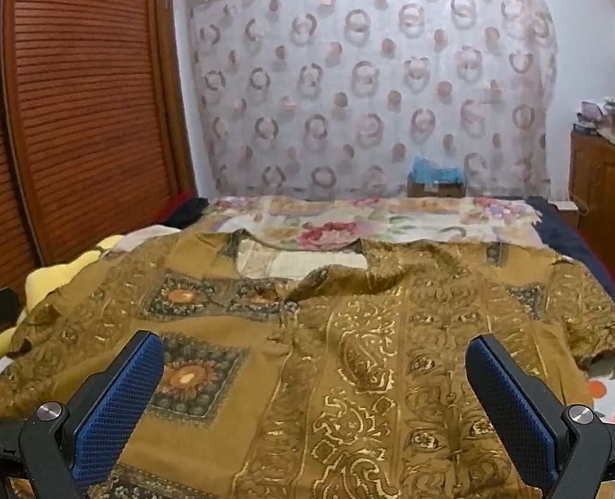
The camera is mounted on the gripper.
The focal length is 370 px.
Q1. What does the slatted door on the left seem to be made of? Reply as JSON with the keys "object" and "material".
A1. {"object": "slatted door", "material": "wood"}

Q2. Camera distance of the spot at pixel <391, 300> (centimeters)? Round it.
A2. 37

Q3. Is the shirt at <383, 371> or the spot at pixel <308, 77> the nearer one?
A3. shirt at <383, 371>

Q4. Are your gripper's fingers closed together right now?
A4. No, the two fingers are wide apart.

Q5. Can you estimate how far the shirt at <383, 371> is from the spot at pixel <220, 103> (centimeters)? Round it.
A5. 228

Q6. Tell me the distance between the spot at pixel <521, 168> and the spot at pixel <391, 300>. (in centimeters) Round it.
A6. 198

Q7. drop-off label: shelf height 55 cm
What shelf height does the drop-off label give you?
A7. 55 cm

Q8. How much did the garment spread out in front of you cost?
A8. I can't tell what the garment cost from a photo.

